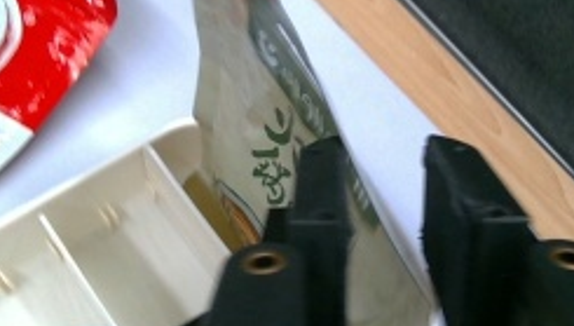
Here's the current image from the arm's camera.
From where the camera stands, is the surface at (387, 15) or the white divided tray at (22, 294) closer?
the white divided tray at (22, 294)
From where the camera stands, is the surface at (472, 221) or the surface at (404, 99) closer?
the surface at (472, 221)
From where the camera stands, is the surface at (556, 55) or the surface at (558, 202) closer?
the surface at (558, 202)
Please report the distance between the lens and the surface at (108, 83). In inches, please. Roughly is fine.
12 in
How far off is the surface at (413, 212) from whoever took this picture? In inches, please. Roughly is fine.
12 in
